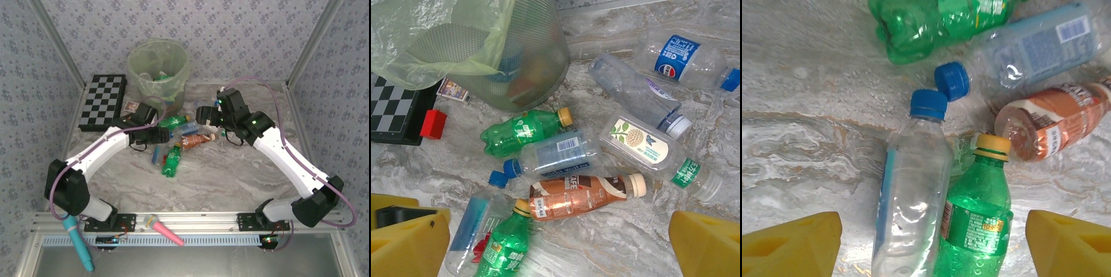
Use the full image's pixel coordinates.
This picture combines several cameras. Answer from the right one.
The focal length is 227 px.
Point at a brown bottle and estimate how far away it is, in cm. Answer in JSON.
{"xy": [1053, 121], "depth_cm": 18.3}
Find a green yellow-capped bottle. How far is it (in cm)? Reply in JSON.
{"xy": [978, 222], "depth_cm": 17.6}
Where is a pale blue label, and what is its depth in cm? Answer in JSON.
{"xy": [1029, 50], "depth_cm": 18.3}
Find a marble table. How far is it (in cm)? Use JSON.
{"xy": [800, 116], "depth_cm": 19.7}
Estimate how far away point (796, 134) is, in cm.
19.7
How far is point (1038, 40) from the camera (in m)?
0.18
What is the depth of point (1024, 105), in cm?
18.9
